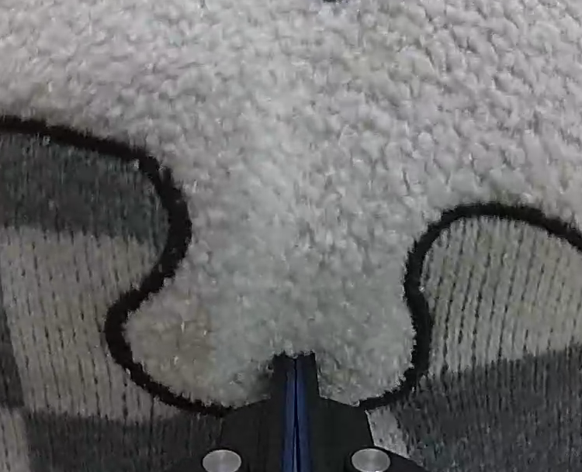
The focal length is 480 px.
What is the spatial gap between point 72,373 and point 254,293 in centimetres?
5.8

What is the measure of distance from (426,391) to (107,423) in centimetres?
9.4

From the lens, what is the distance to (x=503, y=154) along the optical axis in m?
0.118

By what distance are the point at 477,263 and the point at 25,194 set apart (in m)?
0.128

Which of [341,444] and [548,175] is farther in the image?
[548,175]

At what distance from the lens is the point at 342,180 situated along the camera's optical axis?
120 mm

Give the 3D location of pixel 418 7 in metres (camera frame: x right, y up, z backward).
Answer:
(0.033, 0.060, -0.111)

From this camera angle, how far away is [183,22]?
0.109m

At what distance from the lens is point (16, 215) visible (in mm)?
117

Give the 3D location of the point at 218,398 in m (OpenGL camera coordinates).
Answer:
(-0.020, -0.045, -0.124)

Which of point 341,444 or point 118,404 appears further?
point 118,404

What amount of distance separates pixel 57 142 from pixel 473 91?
11.2 cm

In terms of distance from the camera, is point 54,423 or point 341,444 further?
point 54,423

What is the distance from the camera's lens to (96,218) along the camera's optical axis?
11.9 cm

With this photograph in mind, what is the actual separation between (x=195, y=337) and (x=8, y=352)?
0.059m

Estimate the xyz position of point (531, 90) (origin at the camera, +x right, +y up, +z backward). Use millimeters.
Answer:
(66, 40, -114)

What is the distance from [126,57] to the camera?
0.359 feet

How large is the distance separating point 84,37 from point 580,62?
137mm

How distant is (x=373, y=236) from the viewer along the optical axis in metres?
0.122

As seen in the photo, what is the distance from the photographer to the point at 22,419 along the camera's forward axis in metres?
0.122

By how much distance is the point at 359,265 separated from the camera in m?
0.124
